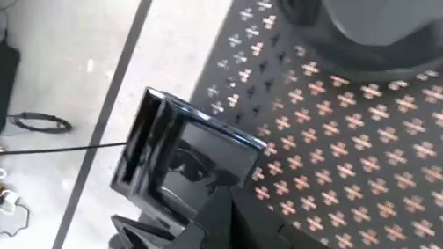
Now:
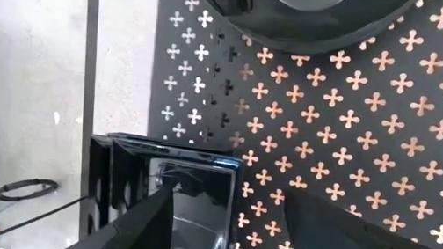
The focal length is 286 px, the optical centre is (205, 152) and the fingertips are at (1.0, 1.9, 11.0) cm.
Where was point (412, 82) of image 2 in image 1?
[424, 128]
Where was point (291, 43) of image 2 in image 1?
[337, 65]
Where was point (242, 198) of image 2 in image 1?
[251, 180]
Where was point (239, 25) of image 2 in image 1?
[298, 39]
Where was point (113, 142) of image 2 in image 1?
[165, 98]
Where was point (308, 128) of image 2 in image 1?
[324, 139]
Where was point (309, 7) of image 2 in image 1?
[360, 40]
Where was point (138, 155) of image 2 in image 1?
[181, 117]
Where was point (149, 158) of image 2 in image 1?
[187, 124]
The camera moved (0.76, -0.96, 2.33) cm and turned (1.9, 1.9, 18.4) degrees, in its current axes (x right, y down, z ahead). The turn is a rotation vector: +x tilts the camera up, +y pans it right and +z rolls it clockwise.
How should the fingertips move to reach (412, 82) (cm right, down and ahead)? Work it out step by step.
Match in image 1: (424, 128)
Lens distortion: small
Corrected for the turn = (424, 128) rotated by (-1.9, -1.9, -18.4) degrees = (392, 73)
Shift in x = 392 − 412 = -20 px
Pixels from centre = 392 − 205 = 187 px
Depth = (focal length × move right − pixels from centre × move ahead) ÷ shift = (286 × 0.76 − 187 × 2.33) ÷ (-20) = (217.36 − 435.71) ÷ (-20) = -218.35 ÷ (-20) = 10.9 cm
Right of the camera = (x − centre x) × depth ÷ focal length = (412 − 205) × 10.9 ÷ 286 = 7.9 cm
Down from the camera = (y − centre y) × depth ÷ focal length = (82 − 152) × 10.9 ÷ 286 = -2.7 cm
From the fingertips = (right, down, depth) − fingertips = (7.9, -2.7, 10.9) − (1.0, 1.9, 11.0) = (6.9, -4.6, -0.1) cm
Would the fingertips close on that exact spot? no
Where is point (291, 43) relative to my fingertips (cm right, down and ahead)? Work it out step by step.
Match in image 1: (337, 65)
Lens distortion: small
Corrected for the turn = (337, 65) rotated by (-1.9, -1.9, -18.4) degrees = (293, 41)
Shift in x = 293 − 291 = 2 px, too small to triangulate
Depth ≈ 9.8 cm
Right of the camera = (x − centre x) × depth ÷ focal length = (291 − 205) × 9.8 ÷ 286 = 2.9 cm
Down from the camera = (y − centre y) × depth ÷ focal length = (43 − 152) × 9.8 ÷ 286 = -3.7 cm
From the fingertips = (right, down, depth) − fingertips = (2.9, -3.7, 9.8) − (1.0, 1.9, 11.0) = (1.9, -5.6, -1.2) cm
Would the fingertips close on that exact spot? no
